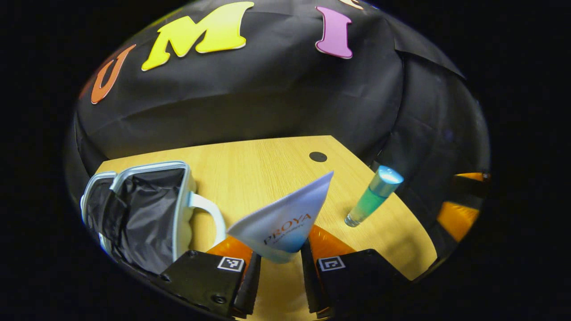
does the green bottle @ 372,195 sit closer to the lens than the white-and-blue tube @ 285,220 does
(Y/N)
N
